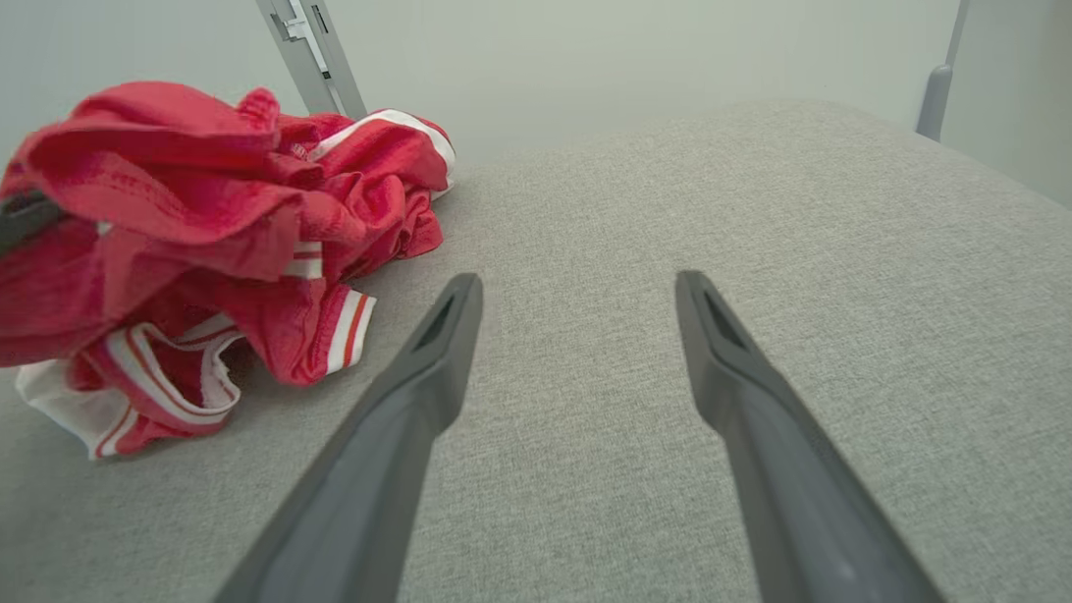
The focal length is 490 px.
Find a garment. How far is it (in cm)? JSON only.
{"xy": [198, 240], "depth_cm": 16.7}
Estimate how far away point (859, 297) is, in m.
0.238
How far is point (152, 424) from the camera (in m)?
0.219
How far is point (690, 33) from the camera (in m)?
0.717
